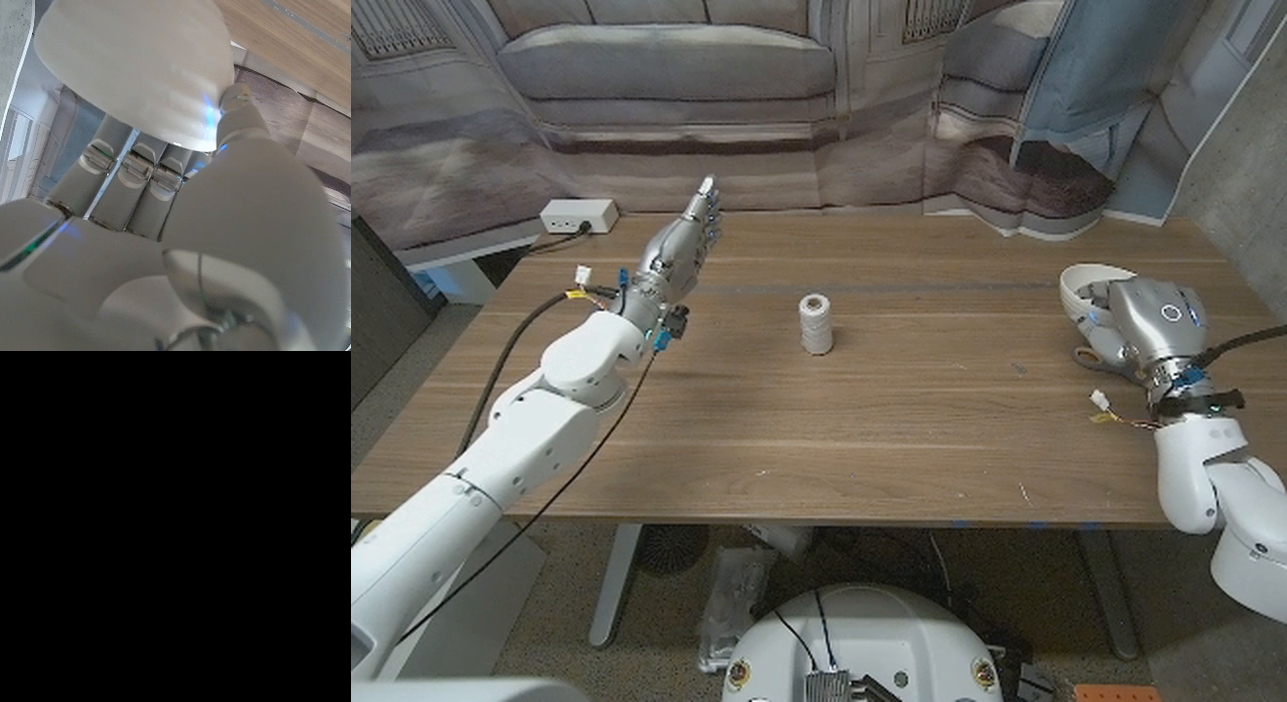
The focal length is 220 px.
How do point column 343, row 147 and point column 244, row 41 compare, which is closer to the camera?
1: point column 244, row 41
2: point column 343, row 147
1
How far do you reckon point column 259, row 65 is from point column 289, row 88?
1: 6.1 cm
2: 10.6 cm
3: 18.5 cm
2
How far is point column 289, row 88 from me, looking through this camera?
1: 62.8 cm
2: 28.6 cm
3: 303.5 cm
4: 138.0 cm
1
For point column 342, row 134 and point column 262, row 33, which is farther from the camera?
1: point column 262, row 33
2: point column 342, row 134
2
